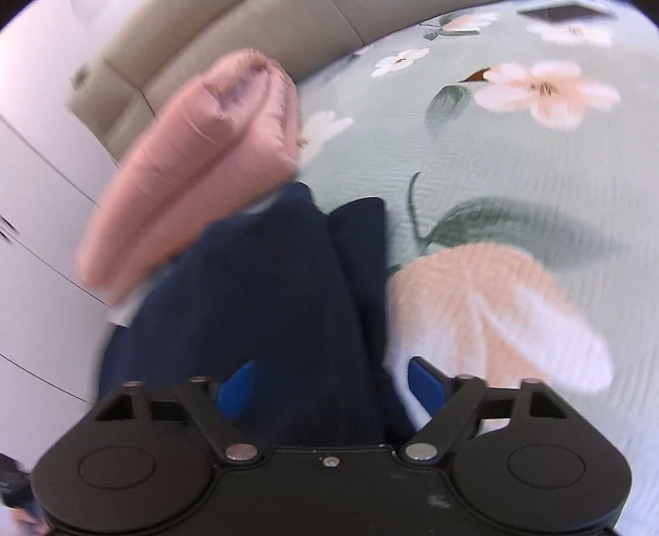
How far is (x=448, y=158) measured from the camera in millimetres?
264

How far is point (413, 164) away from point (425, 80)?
0.23 metres

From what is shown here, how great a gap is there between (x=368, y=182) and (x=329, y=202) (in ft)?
0.16

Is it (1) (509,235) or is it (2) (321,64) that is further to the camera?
(2) (321,64)

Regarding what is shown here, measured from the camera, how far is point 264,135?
14.99 inches

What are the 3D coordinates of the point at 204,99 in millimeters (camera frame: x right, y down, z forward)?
(-173, -251, 324)

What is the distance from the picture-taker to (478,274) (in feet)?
0.63

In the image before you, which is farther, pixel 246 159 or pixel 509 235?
pixel 246 159

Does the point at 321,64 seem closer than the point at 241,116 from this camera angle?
No

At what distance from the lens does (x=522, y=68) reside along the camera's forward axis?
28.2cm

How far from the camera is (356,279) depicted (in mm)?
217

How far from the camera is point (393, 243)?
24.7 cm

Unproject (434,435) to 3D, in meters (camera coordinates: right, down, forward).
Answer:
(0.023, 0.034, 0.062)

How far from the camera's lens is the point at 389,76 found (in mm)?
456

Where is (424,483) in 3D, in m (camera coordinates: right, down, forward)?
(0.016, 0.036, 0.047)

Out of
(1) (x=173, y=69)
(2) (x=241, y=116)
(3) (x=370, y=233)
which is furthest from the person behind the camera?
(1) (x=173, y=69)

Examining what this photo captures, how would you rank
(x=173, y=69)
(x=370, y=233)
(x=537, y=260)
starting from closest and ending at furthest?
(x=537, y=260)
(x=370, y=233)
(x=173, y=69)

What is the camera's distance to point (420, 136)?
0.31 metres

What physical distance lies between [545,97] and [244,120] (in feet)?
1.28

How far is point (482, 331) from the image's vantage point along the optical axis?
16.8 cm

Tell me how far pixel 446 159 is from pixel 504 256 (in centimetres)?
13.0

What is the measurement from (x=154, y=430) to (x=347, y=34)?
3.053ft

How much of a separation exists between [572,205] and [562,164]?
0.158ft
